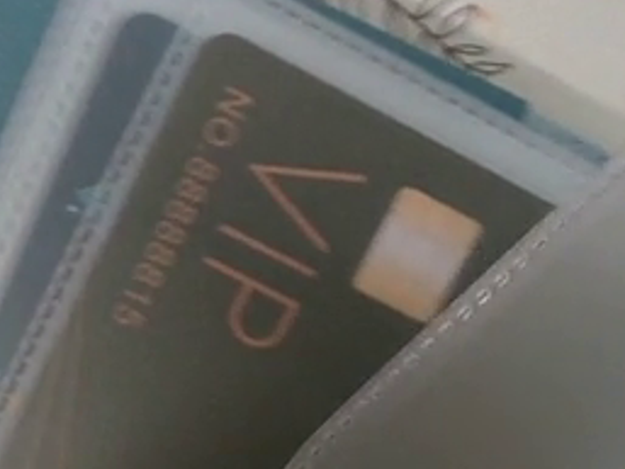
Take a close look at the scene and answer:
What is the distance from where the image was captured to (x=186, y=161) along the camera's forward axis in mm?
105

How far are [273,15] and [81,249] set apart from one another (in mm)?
33

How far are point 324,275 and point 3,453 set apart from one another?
0.134 ft

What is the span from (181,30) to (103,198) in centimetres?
2.0

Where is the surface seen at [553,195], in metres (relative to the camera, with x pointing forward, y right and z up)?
(0.107, 0.026, 0.004)

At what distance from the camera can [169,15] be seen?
10.5 centimetres

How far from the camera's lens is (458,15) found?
0.107 metres

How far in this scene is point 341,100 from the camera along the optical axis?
0.106m

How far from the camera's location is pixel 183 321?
105 millimetres

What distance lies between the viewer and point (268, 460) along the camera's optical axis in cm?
10.3

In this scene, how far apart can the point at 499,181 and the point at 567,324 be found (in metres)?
0.018

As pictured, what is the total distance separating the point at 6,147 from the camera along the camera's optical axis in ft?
0.341

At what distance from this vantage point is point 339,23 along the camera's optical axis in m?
0.107

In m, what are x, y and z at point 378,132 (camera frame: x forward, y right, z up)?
(0.107, 0.007, 0.011)

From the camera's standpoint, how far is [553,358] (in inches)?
3.96

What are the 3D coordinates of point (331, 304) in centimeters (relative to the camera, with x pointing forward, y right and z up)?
(10.5, 0.2, -0.8)
